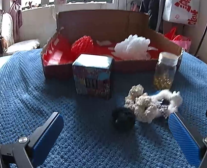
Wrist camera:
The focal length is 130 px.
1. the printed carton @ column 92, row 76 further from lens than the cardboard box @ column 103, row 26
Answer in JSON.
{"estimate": false}
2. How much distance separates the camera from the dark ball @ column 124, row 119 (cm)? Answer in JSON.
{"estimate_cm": 16}
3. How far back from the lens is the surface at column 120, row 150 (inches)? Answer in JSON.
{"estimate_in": 6}
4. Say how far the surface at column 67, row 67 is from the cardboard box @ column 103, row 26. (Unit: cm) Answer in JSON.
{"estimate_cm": 30}
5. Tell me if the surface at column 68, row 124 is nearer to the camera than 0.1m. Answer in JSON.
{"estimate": false}
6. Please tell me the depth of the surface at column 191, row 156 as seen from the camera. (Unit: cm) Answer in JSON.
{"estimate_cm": 6}
